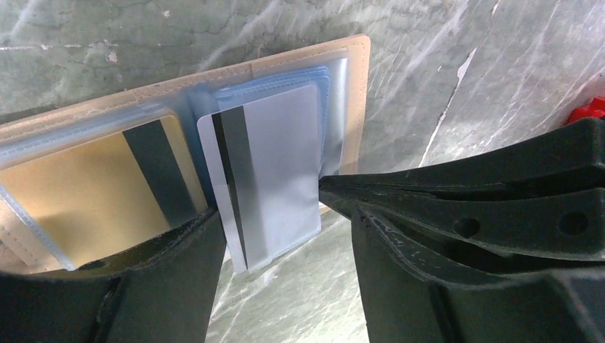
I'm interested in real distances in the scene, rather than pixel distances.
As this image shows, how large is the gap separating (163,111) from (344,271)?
0.201 m

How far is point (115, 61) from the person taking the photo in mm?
101

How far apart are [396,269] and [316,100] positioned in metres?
0.086

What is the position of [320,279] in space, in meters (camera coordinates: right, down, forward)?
(0.015, 0.084, 0.246)

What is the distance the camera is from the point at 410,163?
228mm

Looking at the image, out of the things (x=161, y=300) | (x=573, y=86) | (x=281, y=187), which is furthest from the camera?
(x=573, y=86)

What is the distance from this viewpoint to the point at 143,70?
107 millimetres

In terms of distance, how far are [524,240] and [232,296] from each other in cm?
16.3

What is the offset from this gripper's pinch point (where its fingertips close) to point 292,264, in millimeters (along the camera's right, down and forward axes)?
(0, 45, 65)

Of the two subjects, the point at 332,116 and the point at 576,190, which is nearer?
the point at 576,190

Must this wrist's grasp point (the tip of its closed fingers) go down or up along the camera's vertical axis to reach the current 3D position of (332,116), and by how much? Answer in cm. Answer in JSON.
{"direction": "up", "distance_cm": 4.6}

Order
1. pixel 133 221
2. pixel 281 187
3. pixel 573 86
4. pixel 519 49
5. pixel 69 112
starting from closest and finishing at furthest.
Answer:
pixel 69 112
pixel 133 221
pixel 281 187
pixel 519 49
pixel 573 86

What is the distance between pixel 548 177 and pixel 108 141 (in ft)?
0.509

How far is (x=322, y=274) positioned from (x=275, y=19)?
0.615 feet

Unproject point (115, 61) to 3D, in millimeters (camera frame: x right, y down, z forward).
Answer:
(-62, -37, 101)

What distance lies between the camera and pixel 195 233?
10.4 cm

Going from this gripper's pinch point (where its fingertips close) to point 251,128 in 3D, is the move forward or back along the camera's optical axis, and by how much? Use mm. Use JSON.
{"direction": "back", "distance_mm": 22}

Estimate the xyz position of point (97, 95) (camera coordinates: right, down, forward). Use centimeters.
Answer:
(-6.9, -2.6, 10.4)

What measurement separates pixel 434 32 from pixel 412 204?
0.102m

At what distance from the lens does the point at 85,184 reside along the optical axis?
10.7cm

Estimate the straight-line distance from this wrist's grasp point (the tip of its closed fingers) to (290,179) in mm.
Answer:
15

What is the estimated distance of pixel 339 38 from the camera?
142mm

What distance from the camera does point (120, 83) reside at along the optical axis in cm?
10.5

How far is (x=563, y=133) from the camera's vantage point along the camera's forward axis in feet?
0.366

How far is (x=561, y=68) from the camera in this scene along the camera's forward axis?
0.280 metres

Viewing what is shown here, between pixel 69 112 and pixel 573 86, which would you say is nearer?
pixel 69 112

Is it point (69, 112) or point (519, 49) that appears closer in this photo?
point (69, 112)
